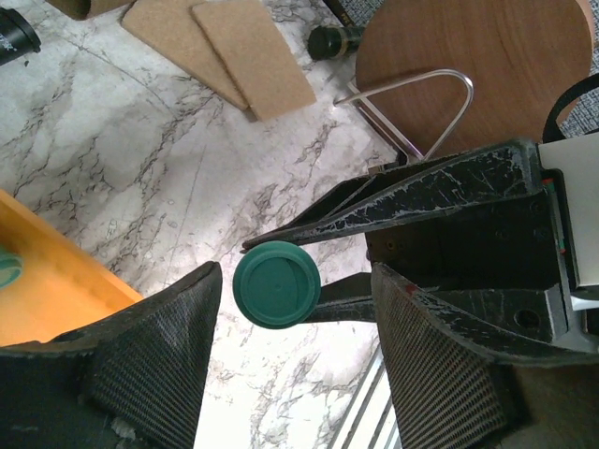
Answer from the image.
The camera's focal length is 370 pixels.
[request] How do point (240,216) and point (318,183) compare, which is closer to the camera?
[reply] point (240,216)
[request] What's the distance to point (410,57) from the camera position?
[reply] 16.6 inches
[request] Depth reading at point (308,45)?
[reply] 19.5 inches
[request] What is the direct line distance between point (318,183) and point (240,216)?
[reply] 4.5 inches
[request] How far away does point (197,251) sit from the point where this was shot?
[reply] 13.7 inches
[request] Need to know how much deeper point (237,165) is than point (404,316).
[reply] 11.5 inches
